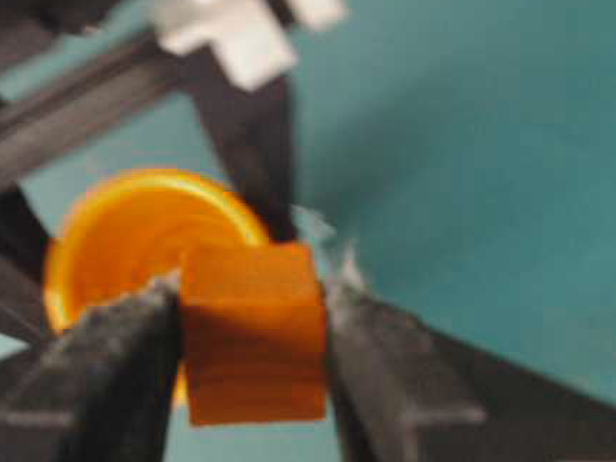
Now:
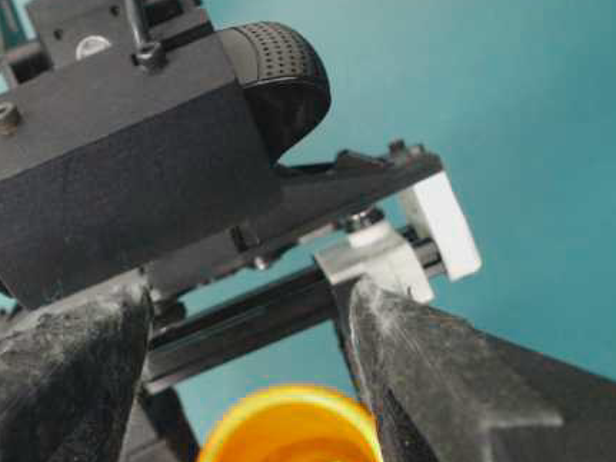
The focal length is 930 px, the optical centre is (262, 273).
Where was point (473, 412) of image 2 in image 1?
on the gripper
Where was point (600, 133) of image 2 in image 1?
out of view
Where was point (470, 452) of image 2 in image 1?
on the gripper
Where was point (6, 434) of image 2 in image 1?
on the gripper
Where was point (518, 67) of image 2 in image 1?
out of view
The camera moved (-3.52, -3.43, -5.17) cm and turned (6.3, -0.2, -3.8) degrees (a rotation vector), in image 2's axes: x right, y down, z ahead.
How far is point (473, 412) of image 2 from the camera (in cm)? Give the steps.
Match in image 1: it moves with the camera, so can't triangulate
Estimated depth ≈ 9.4 cm
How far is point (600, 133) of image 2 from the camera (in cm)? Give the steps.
Match in image 1: out of view, so can't triangulate
Estimated depth ≈ 43.6 cm
